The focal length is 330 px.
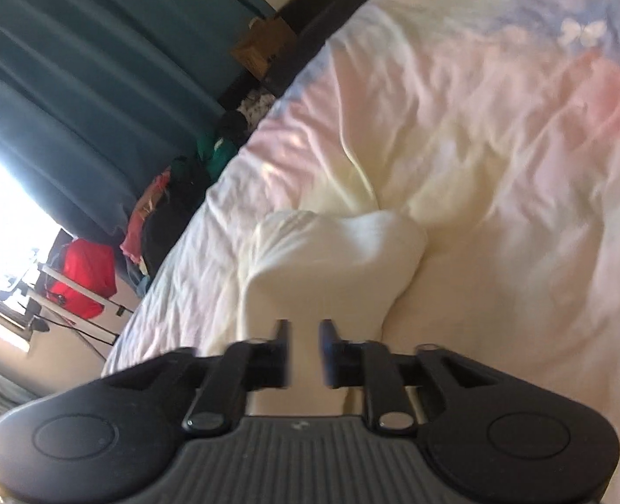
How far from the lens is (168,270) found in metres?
0.57

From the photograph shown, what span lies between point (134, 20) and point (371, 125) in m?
1.61

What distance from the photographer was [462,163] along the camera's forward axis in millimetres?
262

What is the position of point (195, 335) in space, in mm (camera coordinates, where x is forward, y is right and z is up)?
(404, -151, -111)

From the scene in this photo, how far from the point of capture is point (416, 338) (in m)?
0.20

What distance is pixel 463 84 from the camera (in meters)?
0.30

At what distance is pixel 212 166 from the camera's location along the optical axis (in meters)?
1.10

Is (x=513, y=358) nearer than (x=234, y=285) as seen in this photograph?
Yes

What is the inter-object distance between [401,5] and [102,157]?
1.39m

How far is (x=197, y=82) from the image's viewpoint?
1428 millimetres

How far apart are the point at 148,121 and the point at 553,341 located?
167.1 cm

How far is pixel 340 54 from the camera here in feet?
1.74

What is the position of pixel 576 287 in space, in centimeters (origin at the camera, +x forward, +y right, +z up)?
(14.4, 15.8, -2.1)

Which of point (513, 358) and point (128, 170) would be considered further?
point (128, 170)

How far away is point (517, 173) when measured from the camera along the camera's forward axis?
213 millimetres

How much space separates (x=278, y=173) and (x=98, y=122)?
131.8 cm

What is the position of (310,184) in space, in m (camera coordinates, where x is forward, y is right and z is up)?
(0.401, 0.001, 0.084)

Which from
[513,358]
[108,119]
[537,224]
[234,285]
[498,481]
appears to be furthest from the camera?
[108,119]

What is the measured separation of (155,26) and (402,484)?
186.6 centimetres

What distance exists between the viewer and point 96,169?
124.5 cm

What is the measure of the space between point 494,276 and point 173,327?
0.44 meters

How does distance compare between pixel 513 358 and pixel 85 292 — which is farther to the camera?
pixel 85 292

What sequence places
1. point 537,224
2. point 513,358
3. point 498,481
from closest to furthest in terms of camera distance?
1. point 498,481
2. point 513,358
3. point 537,224
